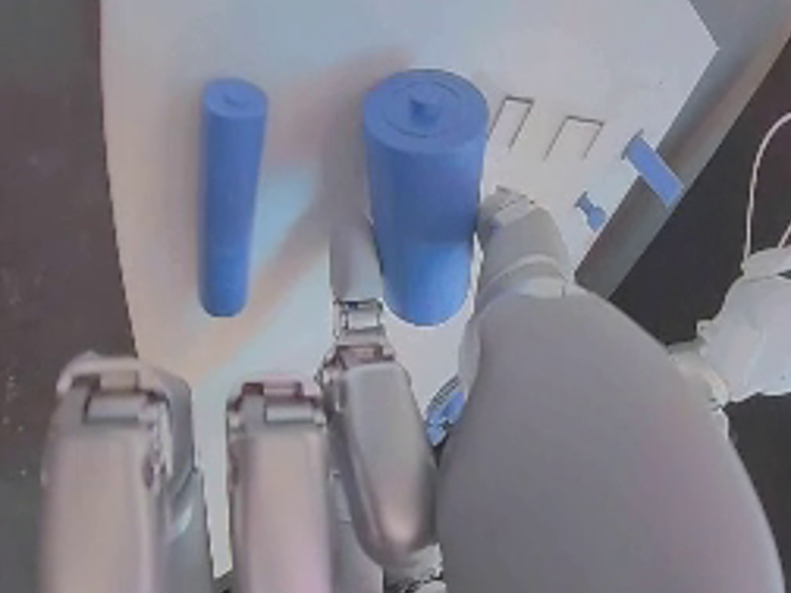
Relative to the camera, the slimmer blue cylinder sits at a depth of 8.2 cm.
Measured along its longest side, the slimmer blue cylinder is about 4.9 cm.
